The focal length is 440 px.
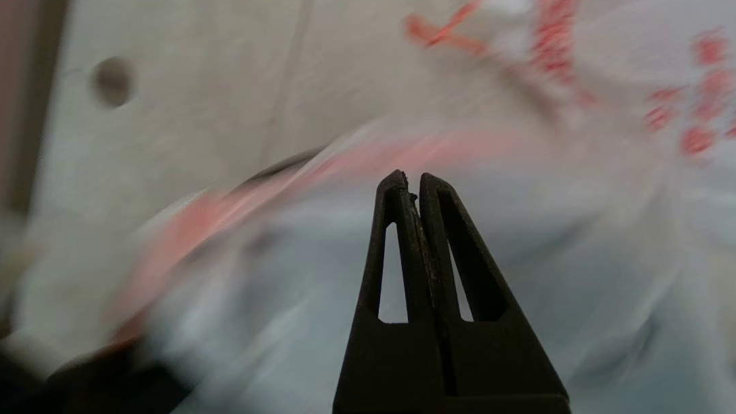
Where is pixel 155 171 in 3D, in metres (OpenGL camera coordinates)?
(-0.260, 0.043, -0.539)

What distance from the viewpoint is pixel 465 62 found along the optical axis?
1.423ft

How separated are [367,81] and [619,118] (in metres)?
0.246

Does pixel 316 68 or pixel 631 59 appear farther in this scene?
pixel 316 68

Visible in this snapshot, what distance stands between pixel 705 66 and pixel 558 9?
11.1 cm

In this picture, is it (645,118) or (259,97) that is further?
(259,97)

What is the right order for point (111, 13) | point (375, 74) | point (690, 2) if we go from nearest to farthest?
point (690, 2) < point (375, 74) < point (111, 13)

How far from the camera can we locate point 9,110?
61.1 cm

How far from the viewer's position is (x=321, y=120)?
478 millimetres

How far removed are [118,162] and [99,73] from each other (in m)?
0.114

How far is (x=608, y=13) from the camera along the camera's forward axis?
315 mm

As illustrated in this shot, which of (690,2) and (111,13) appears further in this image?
(111,13)

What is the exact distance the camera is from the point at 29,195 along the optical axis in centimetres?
66.6

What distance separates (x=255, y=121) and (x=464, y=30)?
246mm

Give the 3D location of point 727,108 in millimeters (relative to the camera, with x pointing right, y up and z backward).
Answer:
(252, 70, -295)

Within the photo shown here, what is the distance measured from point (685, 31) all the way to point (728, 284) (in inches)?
9.37

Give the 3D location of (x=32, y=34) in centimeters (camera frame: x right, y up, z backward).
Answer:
(-45.3, 23.4, -59.8)

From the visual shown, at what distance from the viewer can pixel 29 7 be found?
1.912 feet

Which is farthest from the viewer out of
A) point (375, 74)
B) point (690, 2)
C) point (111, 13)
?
point (111, 13)

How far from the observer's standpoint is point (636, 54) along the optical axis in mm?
308

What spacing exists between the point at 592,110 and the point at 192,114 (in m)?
0.426

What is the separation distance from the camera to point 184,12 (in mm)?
514

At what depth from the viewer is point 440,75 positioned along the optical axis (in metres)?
0.441
